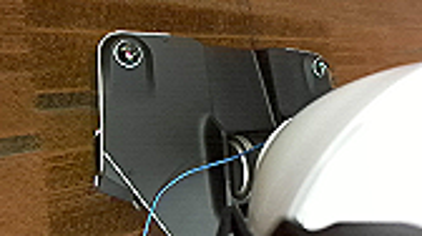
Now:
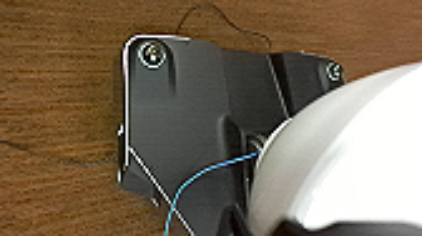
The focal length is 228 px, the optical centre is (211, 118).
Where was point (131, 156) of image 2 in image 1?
[106, 161]
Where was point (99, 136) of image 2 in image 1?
[77, 138]
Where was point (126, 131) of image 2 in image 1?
[101, 135]
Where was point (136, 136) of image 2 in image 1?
[112, 140]
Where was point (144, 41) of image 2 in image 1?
[119, 38]
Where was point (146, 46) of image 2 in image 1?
[122, 44]
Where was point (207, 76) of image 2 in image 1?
[187, 75]
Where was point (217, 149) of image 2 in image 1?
[198, 151]
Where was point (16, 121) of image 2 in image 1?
out of view
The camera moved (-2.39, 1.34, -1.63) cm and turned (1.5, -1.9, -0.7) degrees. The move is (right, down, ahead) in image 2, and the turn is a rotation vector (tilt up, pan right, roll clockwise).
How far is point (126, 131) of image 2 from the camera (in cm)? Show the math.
Match in image 1: (101, 135)
Lens distortion: small
With the camera's turn undone = (101, 135) rotated by (-1.5, 1.9, 0.7) degrees = (110, 139)
Parallax in x = 110 − 126 = -16 px
Pixels from centre = 110 − 211 = -101 px
Depth = (focal length × move right − pixels from centre × move ahead) ÷ parallax = (228 × (-2.39) − (-101) × (-1.63)) ÷ (-16) = (-544.92 − 164.63) ÷ (-16) = -709.55 ÷ (-16) = 44.3 cm
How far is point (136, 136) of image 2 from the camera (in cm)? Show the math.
Match in image 1: (112, 140)
Lens distortion: small
With the camera's turn undone = (112, 140) rotated by (-1.5, 1.9, 0.7) degrees = (120, 145)
Parallax in x = 120 − 136 = -16 px
Pixels from centre = 120 − 211 = -91 px
Depth = (focal length × move right − pixels from centre × move ahead) ÷ parallax = (228 × (-2.39) − (-91) × (-1.63)) ÷ (-16) = (-544.92 − 148.33) ÷ (-16) = -693.25 ÷ (-16) = 43.3 cm
